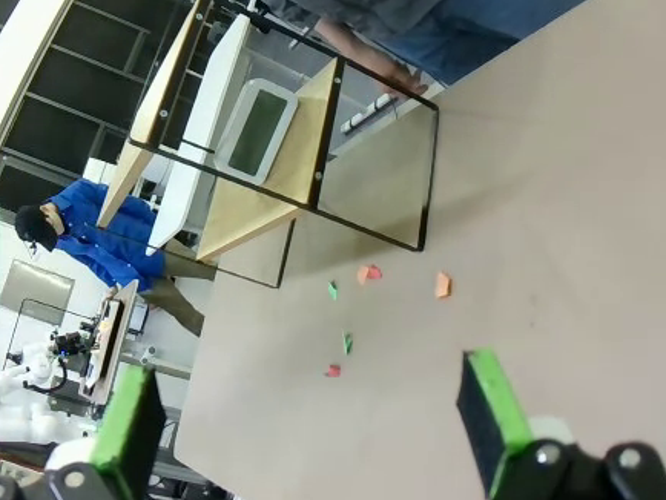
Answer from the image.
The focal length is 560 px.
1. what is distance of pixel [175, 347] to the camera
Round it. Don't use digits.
Three hundred seventy-two centimetres
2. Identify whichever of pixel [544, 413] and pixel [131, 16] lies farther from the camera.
Pixel [131, 16]
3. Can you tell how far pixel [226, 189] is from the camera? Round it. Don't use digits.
Eighty-eight centimetres
